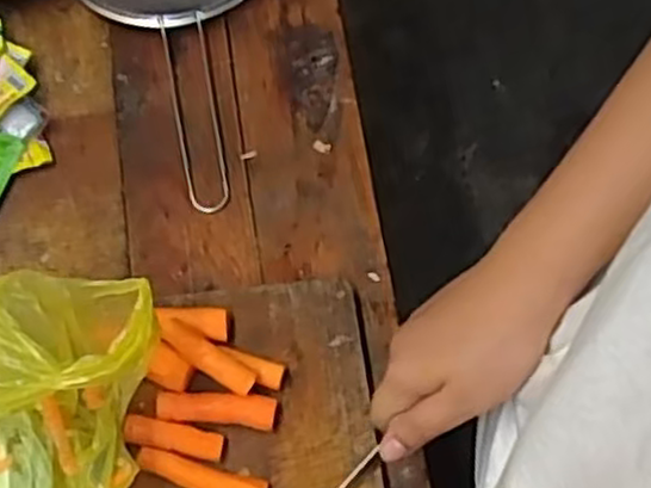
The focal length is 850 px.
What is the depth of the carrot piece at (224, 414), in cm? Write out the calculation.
Endpoints: (154, 401), (278, 415)
Physical span ≈ 7.4 cm
Apparent span = √((278 − 154)² + (415 − 401)²) = 125 px
Depth = focal length × physical span ÷ apparent span = 850 × 7.4 ÷ 125 = 50.3 cm
